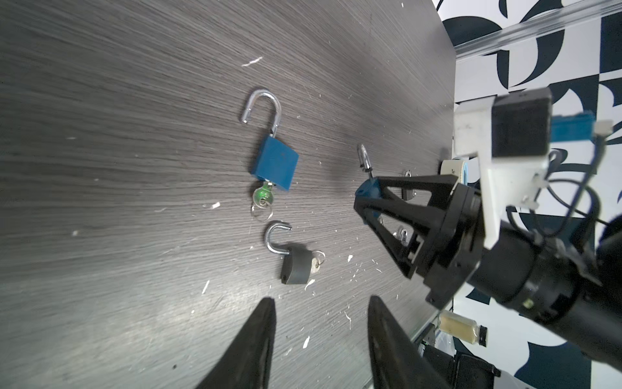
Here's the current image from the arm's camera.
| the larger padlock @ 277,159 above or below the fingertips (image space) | above |
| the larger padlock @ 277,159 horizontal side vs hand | left |
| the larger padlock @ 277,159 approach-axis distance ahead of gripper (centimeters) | 12.0 |
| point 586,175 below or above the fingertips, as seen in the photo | above |
